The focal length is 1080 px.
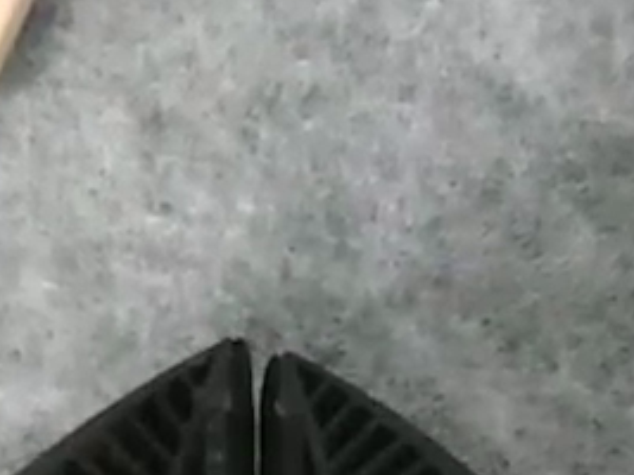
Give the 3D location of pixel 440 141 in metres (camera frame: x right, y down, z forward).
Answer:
(0.015, -0.012, 0.130)

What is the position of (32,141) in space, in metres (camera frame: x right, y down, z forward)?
(-0.032, -0.011, 0.122)

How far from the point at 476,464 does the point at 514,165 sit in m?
0.037

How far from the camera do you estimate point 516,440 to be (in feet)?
0.445

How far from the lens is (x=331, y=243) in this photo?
12.9 centimetres

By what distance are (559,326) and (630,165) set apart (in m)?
0.022

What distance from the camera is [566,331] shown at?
135mm

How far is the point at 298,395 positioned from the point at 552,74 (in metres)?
0.050

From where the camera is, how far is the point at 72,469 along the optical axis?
10.3 cm

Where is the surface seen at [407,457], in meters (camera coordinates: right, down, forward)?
(0.009, 0.022, 0.108)

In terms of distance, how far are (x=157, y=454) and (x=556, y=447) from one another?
54 mm

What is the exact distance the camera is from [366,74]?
12.7cm

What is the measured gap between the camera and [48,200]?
0.123 metres

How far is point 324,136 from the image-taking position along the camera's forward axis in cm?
12.7

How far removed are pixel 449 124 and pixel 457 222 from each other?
0.012 metres

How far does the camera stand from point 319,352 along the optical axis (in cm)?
13.0

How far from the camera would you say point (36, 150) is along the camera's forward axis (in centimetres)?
12.2

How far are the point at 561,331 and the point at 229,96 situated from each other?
0.165 ft
